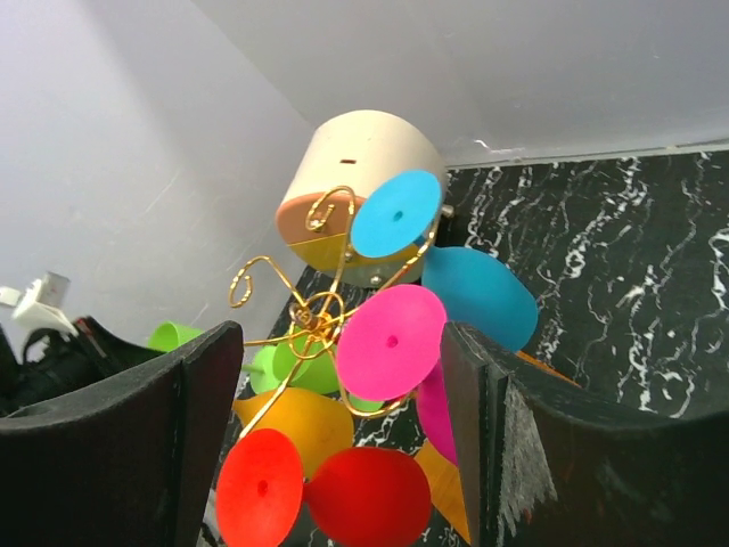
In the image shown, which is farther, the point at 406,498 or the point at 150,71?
the point at 150,71

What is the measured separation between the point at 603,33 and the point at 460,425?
0.587 metres

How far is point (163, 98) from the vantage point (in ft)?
2.547

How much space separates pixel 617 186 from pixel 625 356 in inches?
9.83

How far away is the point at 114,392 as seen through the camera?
0.272ft

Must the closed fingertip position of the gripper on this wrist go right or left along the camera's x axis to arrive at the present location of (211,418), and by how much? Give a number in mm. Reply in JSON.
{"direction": "left", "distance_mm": 32}

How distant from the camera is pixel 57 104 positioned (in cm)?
67.7

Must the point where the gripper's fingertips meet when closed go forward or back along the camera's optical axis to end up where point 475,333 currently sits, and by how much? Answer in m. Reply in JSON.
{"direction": "back", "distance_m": 0.025}

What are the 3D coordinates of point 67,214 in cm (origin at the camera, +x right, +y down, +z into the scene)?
(-47.2, -10.0, 70.4)

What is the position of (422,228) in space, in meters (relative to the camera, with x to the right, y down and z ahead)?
(0.036, -0.032, 0.289)

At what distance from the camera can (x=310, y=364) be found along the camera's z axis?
56.4cm

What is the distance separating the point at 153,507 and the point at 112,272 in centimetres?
78.2

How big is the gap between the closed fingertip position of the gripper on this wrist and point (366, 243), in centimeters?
17.1

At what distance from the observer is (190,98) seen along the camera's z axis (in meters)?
0.807

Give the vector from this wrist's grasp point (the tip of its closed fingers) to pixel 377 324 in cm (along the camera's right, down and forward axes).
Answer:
(1.6, 1.2, 12.7)

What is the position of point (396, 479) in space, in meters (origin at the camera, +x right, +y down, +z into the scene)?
(0.026, 0.163, 0.362)

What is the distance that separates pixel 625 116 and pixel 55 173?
0.846 meters

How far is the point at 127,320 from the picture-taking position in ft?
2.567

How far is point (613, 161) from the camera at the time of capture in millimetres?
641

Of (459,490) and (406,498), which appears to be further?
(459,490)

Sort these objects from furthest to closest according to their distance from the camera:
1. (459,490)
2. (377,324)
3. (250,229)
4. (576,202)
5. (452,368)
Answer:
(250,229) → (576,202) → (459,490) → (377,324) → (452,368)

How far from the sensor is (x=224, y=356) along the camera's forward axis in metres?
0.127

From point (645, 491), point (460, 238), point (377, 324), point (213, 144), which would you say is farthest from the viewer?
point (213, 144)

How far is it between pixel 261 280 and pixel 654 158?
0.725 m

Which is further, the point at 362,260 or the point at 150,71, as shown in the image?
the point at 150,71

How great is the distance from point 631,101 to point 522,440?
660 mm

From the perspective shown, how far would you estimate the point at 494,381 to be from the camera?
0.307ft
